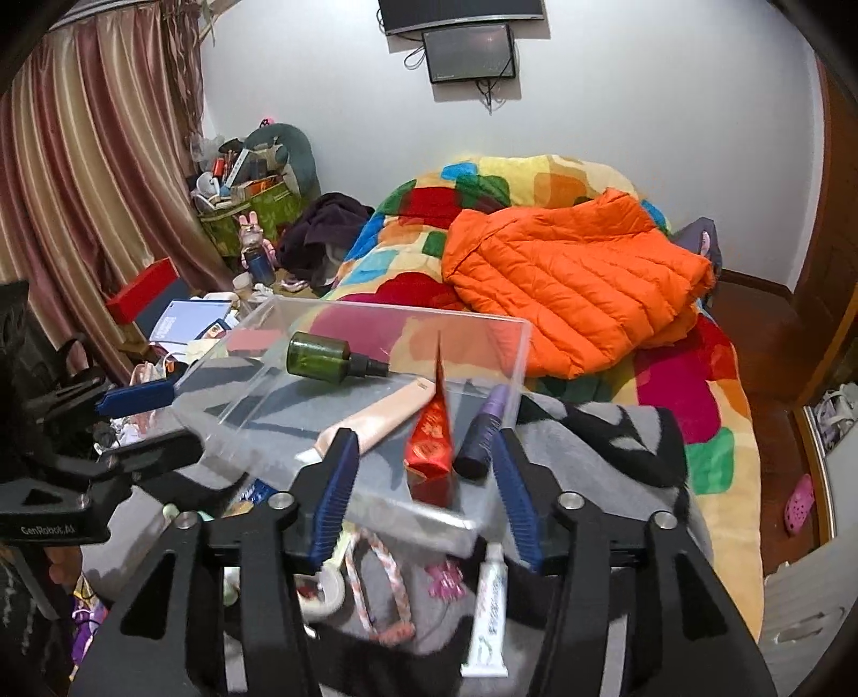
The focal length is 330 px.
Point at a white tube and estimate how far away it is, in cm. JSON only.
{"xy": [491, 612], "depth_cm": 14.1}
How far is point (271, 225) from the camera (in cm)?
151.0
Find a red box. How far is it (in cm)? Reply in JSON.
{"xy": [432, 435], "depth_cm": 19.1}
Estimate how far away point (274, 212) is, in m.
1.521
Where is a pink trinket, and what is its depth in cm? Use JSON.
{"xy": [448, 579], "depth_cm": 16.4}
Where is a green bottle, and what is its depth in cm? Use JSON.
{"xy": [322, 357], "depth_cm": 29.2}
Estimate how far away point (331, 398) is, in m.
0.302
